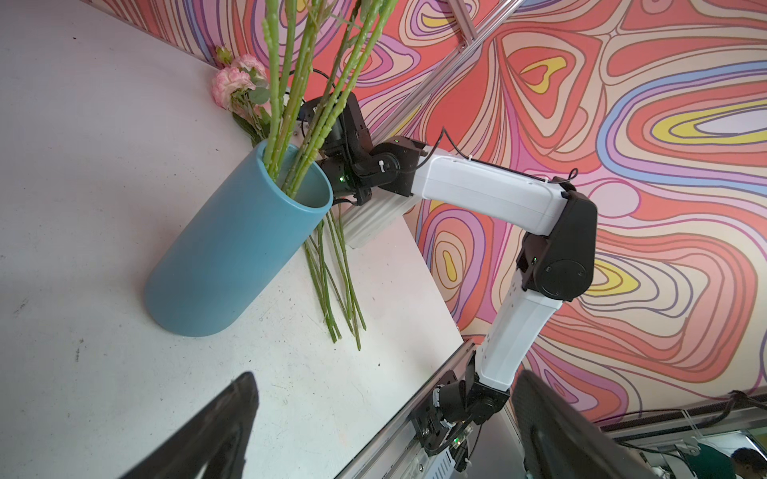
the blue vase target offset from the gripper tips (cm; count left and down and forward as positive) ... [10.1, -0.2, 12.2]
